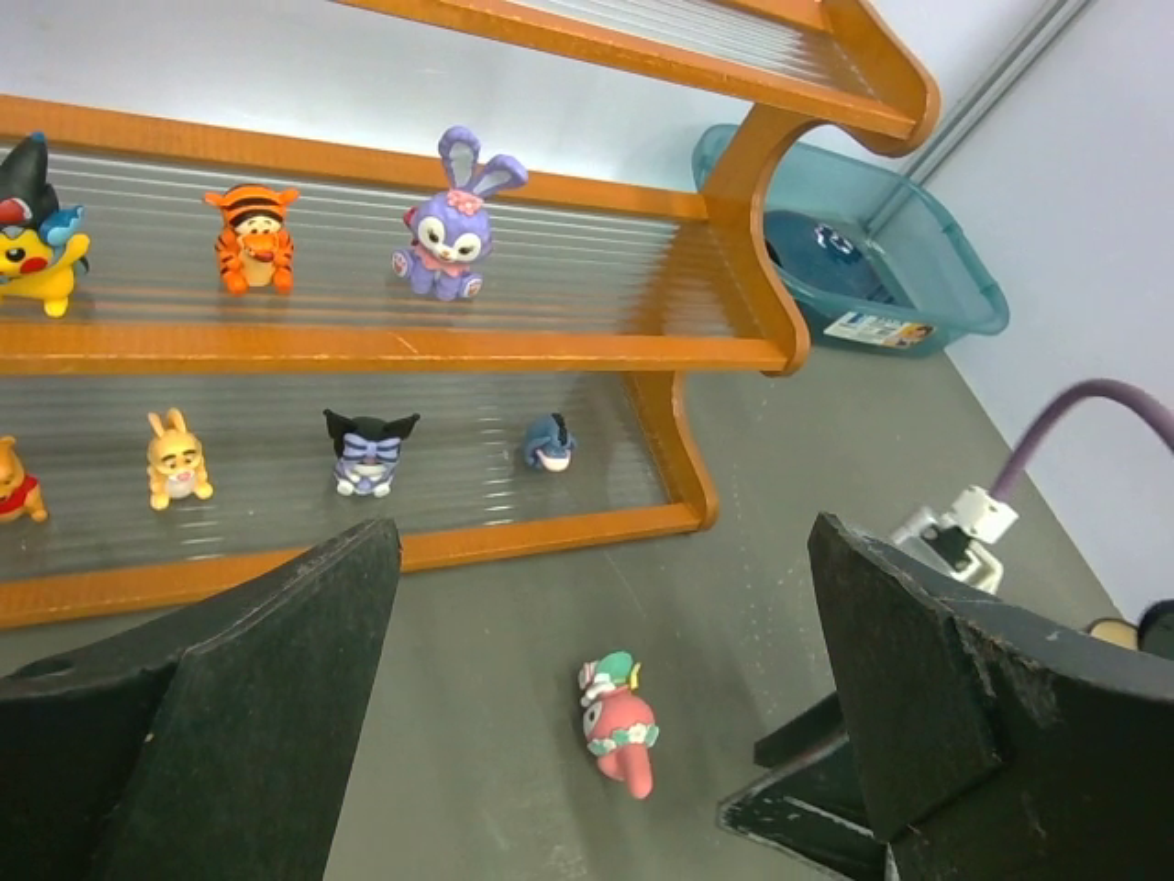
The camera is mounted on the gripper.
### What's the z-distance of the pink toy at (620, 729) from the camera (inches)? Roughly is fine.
15

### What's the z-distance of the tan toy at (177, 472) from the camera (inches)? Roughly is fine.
14

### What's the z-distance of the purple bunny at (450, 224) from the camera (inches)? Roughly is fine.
12

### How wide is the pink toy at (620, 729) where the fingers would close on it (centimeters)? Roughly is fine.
4

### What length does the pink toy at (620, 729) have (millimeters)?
75

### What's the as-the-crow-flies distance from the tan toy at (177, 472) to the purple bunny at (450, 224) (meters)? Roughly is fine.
0.19

